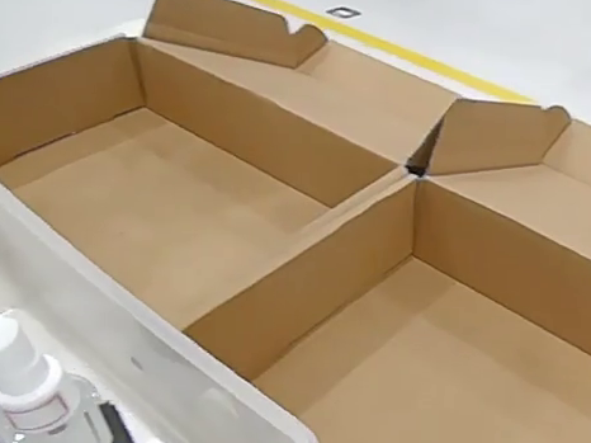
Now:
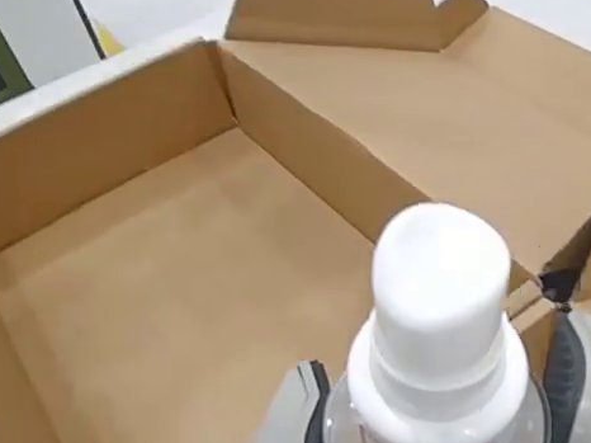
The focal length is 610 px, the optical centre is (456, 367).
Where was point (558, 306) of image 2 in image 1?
[417, 177]
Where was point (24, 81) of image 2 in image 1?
out of view
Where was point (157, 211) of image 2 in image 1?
[89, 161]
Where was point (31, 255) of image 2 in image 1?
out of view
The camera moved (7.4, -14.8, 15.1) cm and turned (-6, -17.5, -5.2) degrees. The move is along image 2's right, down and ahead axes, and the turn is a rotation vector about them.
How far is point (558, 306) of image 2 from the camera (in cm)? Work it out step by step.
Match in image 1: (417, 177)
Lens distortion: small
With the camera's turn undone = (417, 177) rotated by (6, 17.5, 5.2) degrees = (631, 102)
Shift in y = 102 - 306 = -204 px
Pixels from centre = 102 - 367 = -265 px
Depth = (focal length * move down - pixels from centre * move ahead) / shift = (610 * (-14.8) - (-265) * 15.1) / (-204) = (-9028 - (-4001.5)) / (-204) = -5026.5 / (-204) = 24.6 cm
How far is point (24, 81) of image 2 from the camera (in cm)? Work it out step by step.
Match in image 1: out of view, so can't triangulate
Depth by eye ~ 84.4 cm
